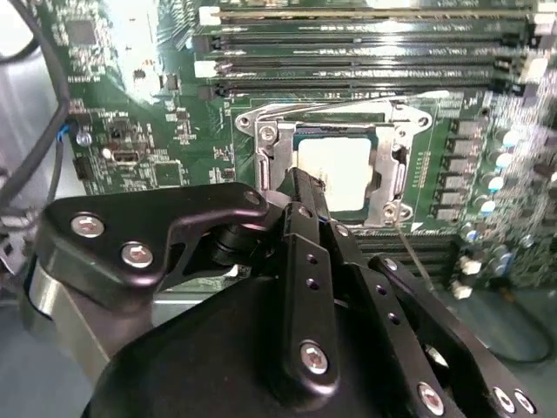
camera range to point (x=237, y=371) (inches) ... 2.4
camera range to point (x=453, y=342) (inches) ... 3.7
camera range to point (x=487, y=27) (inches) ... 6.3
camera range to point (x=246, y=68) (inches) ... 6.6
